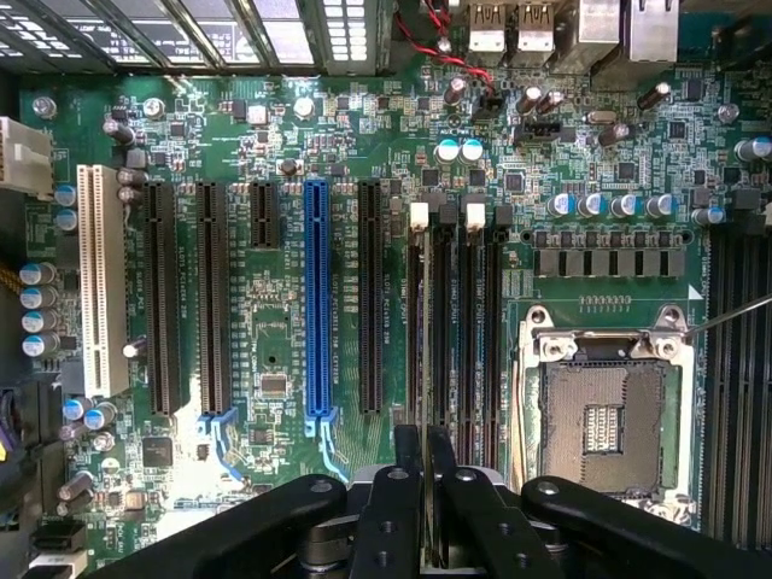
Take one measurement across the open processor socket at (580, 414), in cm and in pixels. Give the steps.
Real span ≈ 7.7 cm
Edges: (512, 414), (692, 414)
Apparent span = 692 - 512 = 180 px
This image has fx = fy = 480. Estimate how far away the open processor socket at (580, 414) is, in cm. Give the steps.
Depth = focal length × real span / apparent span = 480 × 7.7 / 180 = 20.5 cm
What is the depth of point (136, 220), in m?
0.185
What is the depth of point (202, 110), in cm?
18.5
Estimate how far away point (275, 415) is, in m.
0.192
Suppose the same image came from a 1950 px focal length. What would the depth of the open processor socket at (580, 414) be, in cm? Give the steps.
Depth = focal length × real span / apparent span = 1950 × 7.7 / 180 = 83.4 cm
